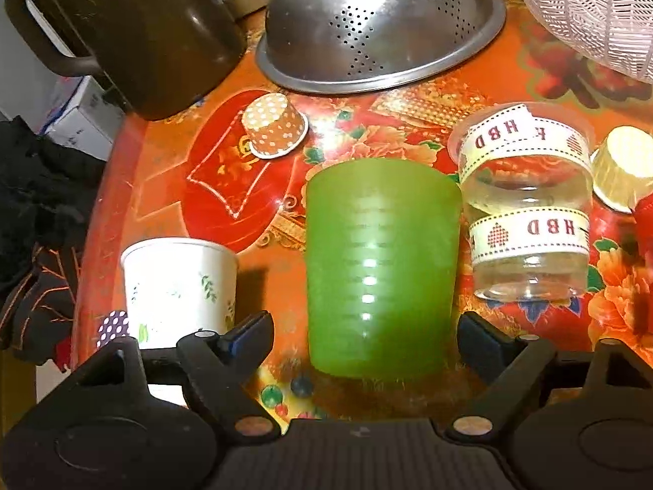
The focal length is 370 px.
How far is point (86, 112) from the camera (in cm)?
80.3
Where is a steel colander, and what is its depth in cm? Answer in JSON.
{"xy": [380, 11], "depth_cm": 26.3}
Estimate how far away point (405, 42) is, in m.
0.274
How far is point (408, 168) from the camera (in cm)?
15.3
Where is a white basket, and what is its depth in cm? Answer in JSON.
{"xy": [630, 0], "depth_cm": 14.6}
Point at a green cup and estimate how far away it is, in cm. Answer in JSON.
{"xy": [383, 220], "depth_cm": 14.7}
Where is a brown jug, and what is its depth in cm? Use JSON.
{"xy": [154, 27], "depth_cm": 28.4}
